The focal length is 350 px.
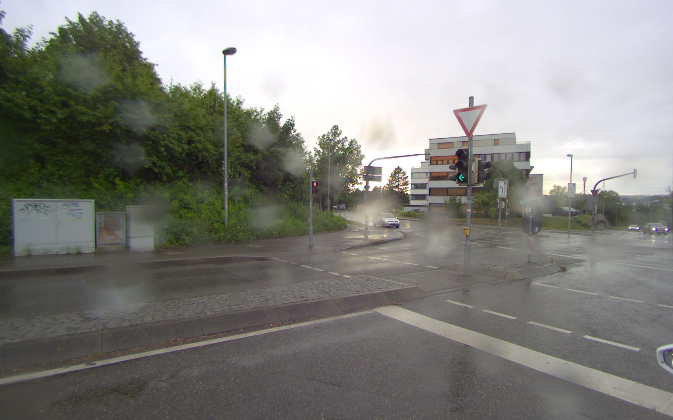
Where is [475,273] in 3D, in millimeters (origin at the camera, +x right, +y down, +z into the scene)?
(3331, 1436, 8400)

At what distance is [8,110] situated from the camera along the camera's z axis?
11.2 meters

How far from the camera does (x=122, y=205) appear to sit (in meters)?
12.5

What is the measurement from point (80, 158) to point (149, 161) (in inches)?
136

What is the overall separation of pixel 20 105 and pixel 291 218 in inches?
493

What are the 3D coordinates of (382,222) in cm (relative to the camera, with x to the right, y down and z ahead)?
(439, 99, 3474)

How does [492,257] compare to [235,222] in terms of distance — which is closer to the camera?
[492,257]

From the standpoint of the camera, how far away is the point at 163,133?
14417mm

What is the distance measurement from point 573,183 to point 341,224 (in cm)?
2718

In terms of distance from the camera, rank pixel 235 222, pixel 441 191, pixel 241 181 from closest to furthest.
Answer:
pixel 235 222, pixel 241 181, pixel 441 191

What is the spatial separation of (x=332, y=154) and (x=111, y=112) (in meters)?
35.4

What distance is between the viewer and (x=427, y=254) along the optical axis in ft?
41.7

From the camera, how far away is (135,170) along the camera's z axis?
15.7m

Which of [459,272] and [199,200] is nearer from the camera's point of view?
[459,272]

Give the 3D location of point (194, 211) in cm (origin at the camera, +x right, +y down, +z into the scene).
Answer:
(-624, -6, 1489)

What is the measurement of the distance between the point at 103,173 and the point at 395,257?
1159 cm

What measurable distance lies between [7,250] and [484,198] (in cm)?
6042

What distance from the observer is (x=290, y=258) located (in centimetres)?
1074

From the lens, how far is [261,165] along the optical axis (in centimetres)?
2234

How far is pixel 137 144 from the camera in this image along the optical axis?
46.6 feet

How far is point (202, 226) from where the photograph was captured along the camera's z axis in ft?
45.7

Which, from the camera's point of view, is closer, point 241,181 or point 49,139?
point 49,139

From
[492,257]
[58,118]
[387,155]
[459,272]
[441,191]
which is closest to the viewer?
[459,272]
